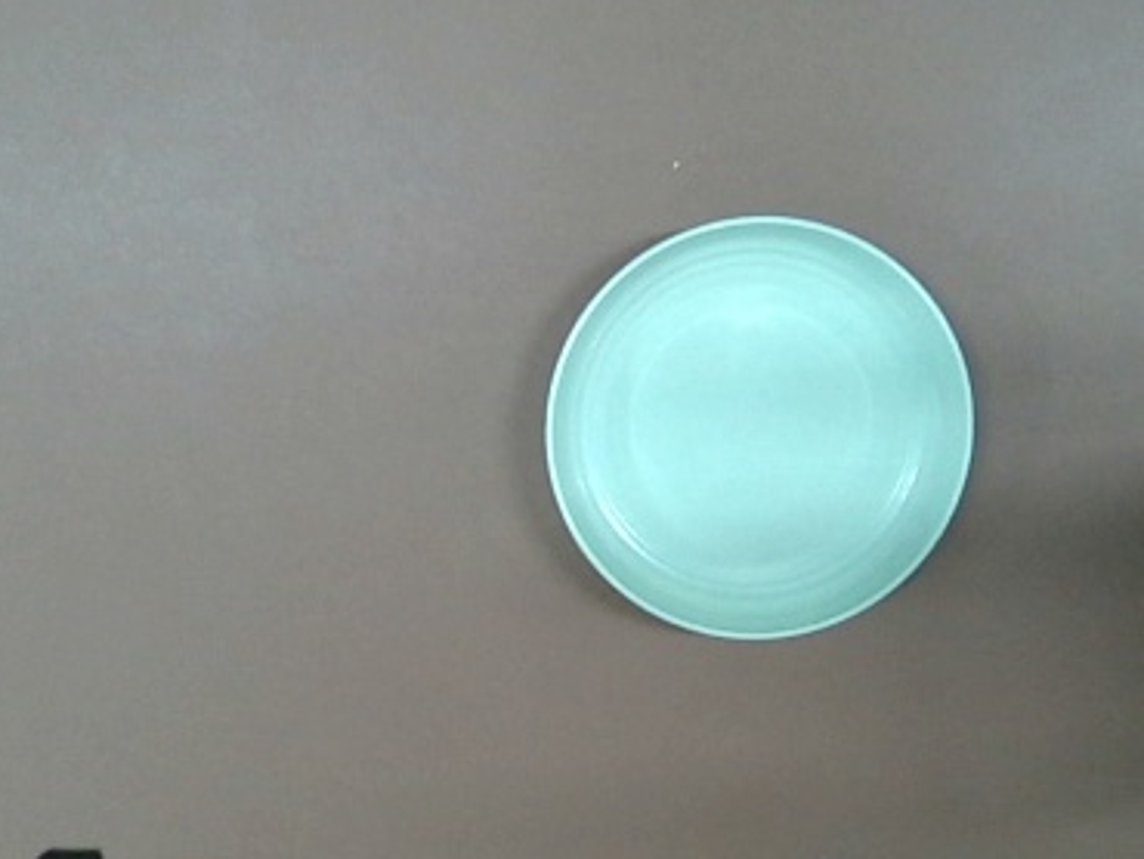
Let me know whether the small pale green button at (762, 393) exceeds 400 mm in width. Return a boolean.
false
Tell me how far into the scene the small pale green button at (762, 393) sits, measured from the camera. In millimeters, please. No need to be exact. Just the number.
539
